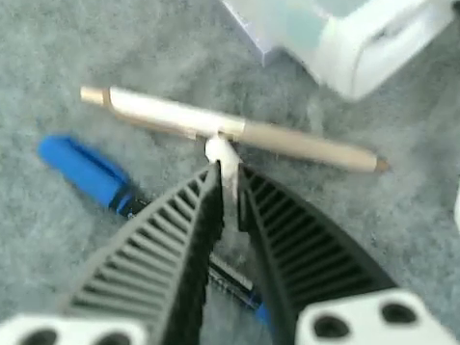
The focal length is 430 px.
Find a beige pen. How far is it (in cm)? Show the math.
Position in the image: (151, 112)
Edge pixels: (81, 95), (387, 168)
Span in the image = √((387 - 81)² + (168 - 95)²) = 315 px
True span ≈ 15.5 cm
Depth = focal length × true span / span in the image = 430 × 15.5 / 315 = 21.2 cm
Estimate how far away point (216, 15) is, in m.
0.236
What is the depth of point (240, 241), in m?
0.195
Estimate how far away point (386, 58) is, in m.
0.151
